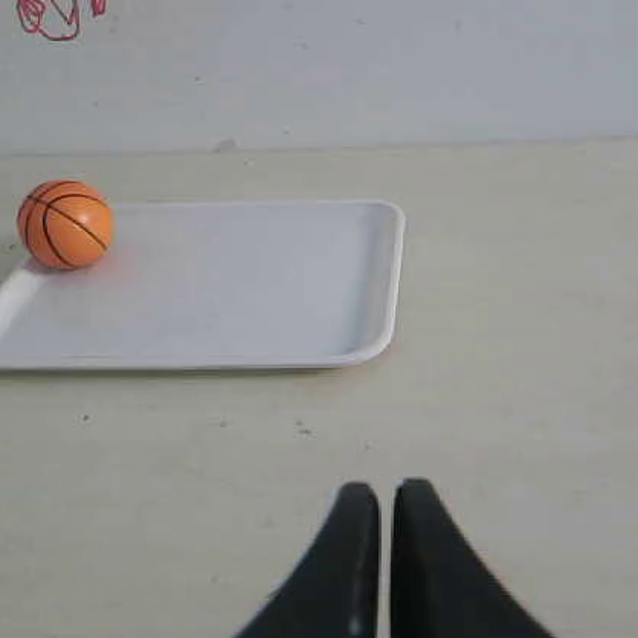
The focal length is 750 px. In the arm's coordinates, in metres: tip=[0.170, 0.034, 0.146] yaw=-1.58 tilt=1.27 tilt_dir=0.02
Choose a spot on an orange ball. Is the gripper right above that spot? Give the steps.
Orange ball: at (63, 217)
Where the gripper would land: below the picture
Gap right in the picture ~ -0.215 m
Gap up in the picture ~ 0.353 m
Picture right, in the arm's axes = (cos(yaw), sin(yaw)) = (cos(-1.58), sin(-1.58)) = (-0.009, -1.000)
Picture up, in the arm's axes = (-sin(yaw), cos(yaw)) = (1.000, -0.009)
Move = gap right * picture right + gap up * picture up = -0.215 * (-0.009, -1.000) + 0.353 * (1.000, -0.009) = (0.355, 0.212) m
New position = tip + move = (0.170, 0.034) + (0.355, 0.212) = (0.525, 0.246) m
Distance to move = sqrt(0.355**2 + 0.212**2) = 0.413 m
Lined up (within 0.02 m)? 0.413 >= 0.02, so no
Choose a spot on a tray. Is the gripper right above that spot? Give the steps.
Tray: at (202, 286)
Where the gripper would land: below the picture
Gap right in the picture ~ -0.134 m
Gap up in the picture ~ 0.335 m
Picture right, in the arm's axes = (cos(yaw), sin(yaw)) = (cos(-1.58), sin(-1.58)) = (-0.009, -1.000)
Picture up, in the arm's axes = (-sin(yaw), cos(yaw)) = (1.000, -0.009)
Move = gap right * picture right + gap up * picture up = -0.134 * (-0.009, -1.000) + 0.335 * (1.000, -0.009) = (0.336, 0.131) m
New position = tip + move = (0.170, 0.034) + (0.336, 0.131) = (0.506, 0.165) m
Distance to move = sqrt(0.336**2 + 0.131**2) = 0.361 m
Lined up (within 0.02 m)? 0.361 >= 0.02, so no
